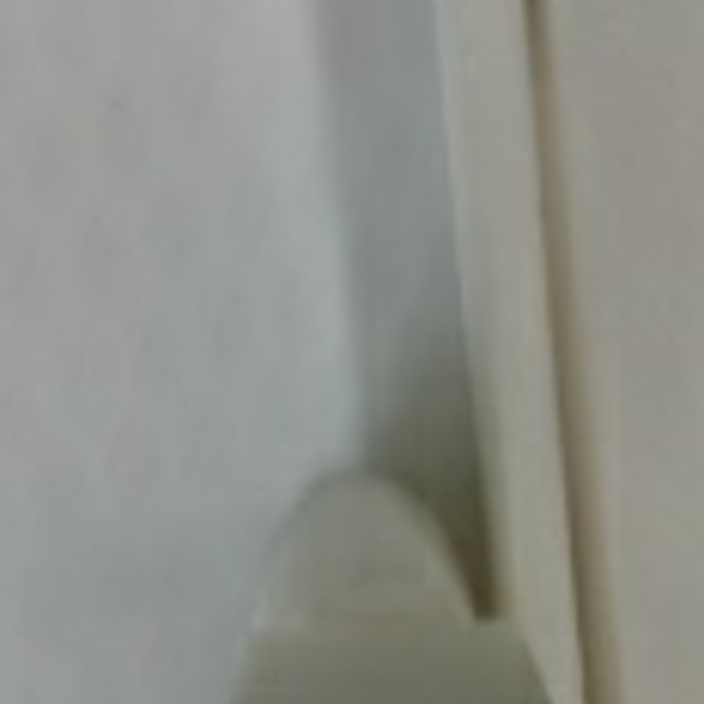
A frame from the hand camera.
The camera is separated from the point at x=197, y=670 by 5.3 in.
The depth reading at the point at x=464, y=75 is 4.8 in.
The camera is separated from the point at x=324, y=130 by 5.0 in.
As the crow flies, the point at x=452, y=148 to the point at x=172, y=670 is 2.2 in.
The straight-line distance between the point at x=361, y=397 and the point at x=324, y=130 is 0.8 in.
